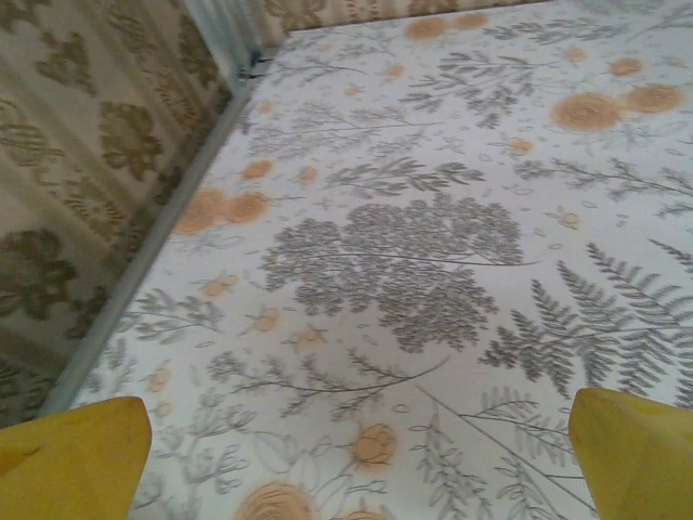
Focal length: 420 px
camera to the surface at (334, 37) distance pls approximately 42.3 cm
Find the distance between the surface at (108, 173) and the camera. approximately 35.1 cm
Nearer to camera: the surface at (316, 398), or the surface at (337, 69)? the surface at (316, 398)
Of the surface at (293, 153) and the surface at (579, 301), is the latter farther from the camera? no
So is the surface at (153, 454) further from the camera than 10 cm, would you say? yes
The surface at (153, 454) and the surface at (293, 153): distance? approximately 22.4 cm
